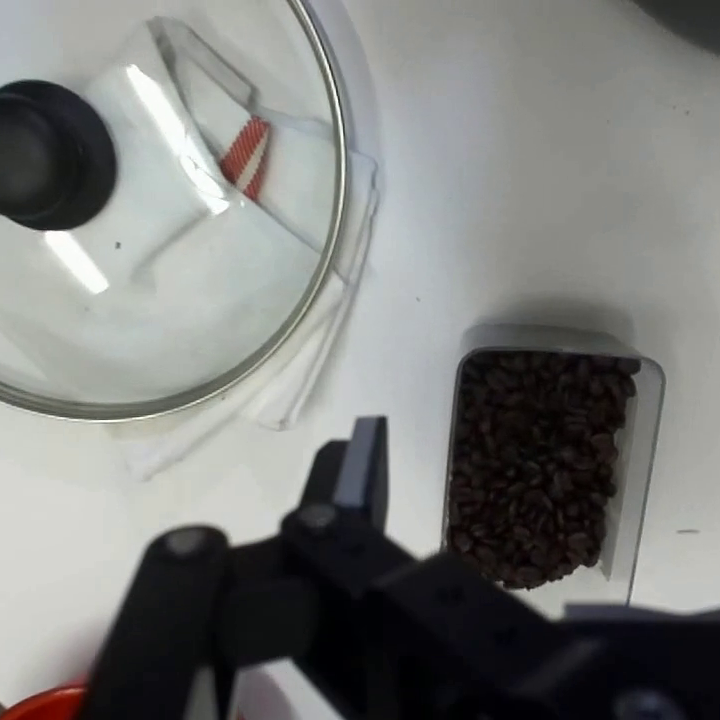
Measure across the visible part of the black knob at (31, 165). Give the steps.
Physical size ≈ 5.6 cm
Edges: (6, 216), (69, 90)
Size in pixels = √((69 − 6)² + (216 − 90)²) = 141 px
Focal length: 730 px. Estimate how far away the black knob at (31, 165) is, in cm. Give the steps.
Distance from the camera = focal length × physical size / size in pixels = 730 × 5.6 / 141 = 29.0 cm
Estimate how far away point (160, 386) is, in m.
0.357
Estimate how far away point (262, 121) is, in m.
0.318
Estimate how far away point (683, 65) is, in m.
0.332
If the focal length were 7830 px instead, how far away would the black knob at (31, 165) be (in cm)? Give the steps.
Distance from the camera = focal length × physical size / size in pixels = 7830 × 5.6 / 141 = 311.0 cm
